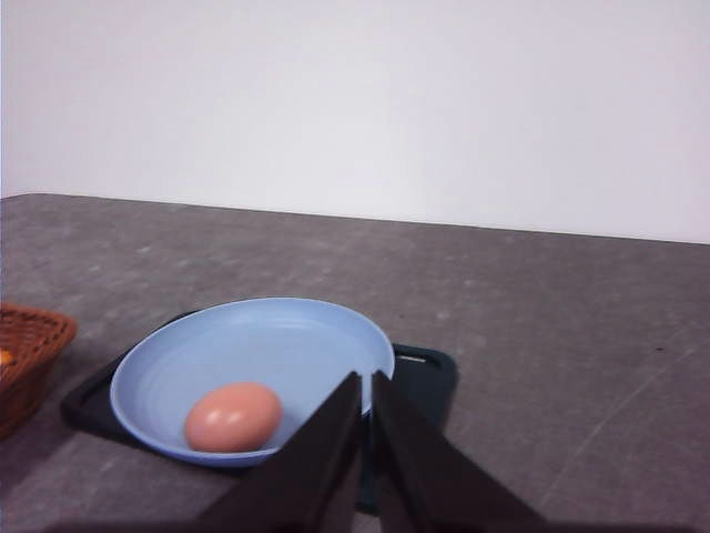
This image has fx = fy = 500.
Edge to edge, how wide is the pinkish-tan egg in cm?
5.6 cm
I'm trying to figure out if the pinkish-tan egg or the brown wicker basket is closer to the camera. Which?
The pinkish-tan egg
